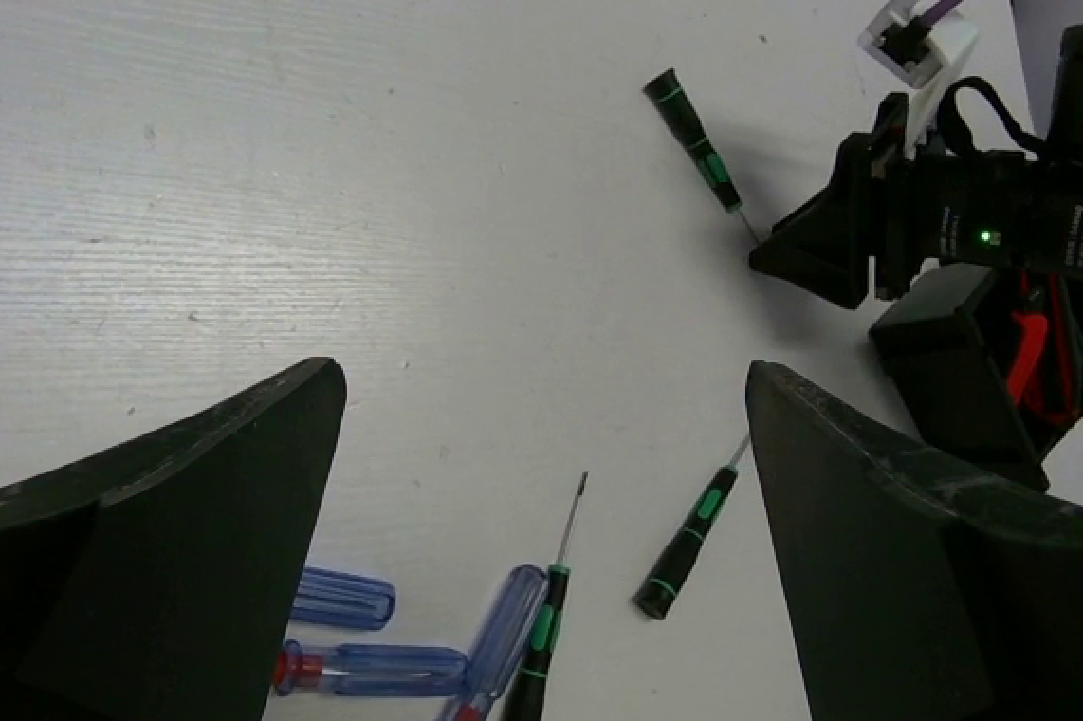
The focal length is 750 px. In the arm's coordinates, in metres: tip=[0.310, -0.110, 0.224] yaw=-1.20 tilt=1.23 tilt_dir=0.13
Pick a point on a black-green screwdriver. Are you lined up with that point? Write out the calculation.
Black-green screwdriver: at (655, 596)
Where the gripper would land if lowered straight down: (286, 444)
Error right in the picture ~ 0.190 m
Error up in the picture ~ -0.071 m
Picture right, in the arm's axes = (cos(yaw), sin(yaw)) = (cos(-1.20), sin(-1.20)) = (0.362, -0.932)
Picture up, in the arm's axes = (-sin(yaw), cos(yaw)) = (0.932, 0.362)
Move = error right * picture right + error up * picture up = 0.190 * (0.362, -0.932) + (-0.071) * (0.932, 0.362) = (0.003, -0.203) m
Goal = tip + move = (0.310, -0.110) + (0.003, -0.203) = (0.313, -0.313) m
Length of the move = sqrt(0.003**2 + (-0.203)**2) = 0.203 m
Lined up (within 0.02 m)? 0.203 >= 0.02, so no
